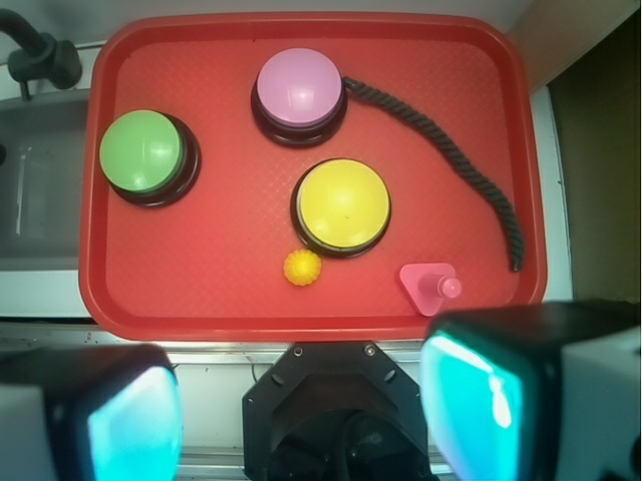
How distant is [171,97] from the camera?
0.305 meters

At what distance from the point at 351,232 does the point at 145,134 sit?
18.7cm

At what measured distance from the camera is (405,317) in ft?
0.953

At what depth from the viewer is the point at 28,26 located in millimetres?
253

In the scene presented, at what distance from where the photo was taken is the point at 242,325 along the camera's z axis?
28.2 centimetres

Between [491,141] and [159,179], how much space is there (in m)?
0.300

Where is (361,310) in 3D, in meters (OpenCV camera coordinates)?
(0.050, 0.057, 0.292)

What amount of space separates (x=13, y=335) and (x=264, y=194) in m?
0.276

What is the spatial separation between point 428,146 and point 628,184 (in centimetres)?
16.5

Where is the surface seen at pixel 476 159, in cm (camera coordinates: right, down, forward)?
(16.1, -8.0, 30.4)

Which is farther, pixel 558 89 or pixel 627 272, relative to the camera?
pixel 558 89

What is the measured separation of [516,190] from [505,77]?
114mm

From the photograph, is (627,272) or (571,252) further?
(571,252)

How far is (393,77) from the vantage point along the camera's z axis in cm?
31.0

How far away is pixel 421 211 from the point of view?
0.299 metres

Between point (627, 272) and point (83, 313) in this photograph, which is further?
point (83, 313)

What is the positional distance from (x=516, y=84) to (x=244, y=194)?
10.98 inches

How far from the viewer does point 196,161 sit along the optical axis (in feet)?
0.945

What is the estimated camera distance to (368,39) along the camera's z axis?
31.3cm

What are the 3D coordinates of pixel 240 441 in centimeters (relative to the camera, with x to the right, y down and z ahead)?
(-5.7, 17.3, 28.4)

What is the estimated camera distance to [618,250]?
25.4cm
